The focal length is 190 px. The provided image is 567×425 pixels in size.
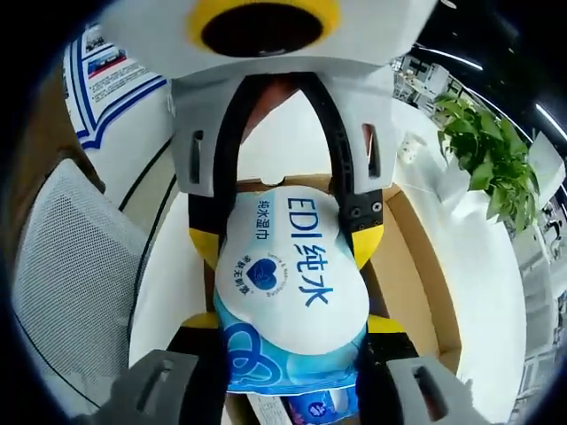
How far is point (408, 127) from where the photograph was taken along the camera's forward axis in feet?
2.170

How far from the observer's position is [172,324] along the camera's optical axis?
18.3cm

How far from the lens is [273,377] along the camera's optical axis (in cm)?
6.2

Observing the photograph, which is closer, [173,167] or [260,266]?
[260,266]

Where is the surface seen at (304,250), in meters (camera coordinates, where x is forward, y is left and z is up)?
(0.094, -0.006, -0.011)

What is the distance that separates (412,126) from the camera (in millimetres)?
691

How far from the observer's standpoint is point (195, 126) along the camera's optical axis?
0.219ft

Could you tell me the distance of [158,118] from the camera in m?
1.220

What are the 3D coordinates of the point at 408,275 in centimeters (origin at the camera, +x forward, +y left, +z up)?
(23.5, -17.4, -7.1)

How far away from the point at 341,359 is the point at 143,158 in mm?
2015

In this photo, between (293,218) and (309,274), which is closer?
(309,274)

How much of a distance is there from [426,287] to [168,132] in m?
2.265

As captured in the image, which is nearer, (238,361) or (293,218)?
(238,361)

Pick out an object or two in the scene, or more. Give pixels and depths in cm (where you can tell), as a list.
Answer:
- green plant (487,150)
- box (416,266): 24.9 cm
- white cup (409,146): 40.8 cm

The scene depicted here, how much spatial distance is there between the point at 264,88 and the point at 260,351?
0.386ft

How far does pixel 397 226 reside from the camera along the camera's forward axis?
0.287 metres

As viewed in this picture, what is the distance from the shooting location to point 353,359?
0.218ft

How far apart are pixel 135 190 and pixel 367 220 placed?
1929 millimetres
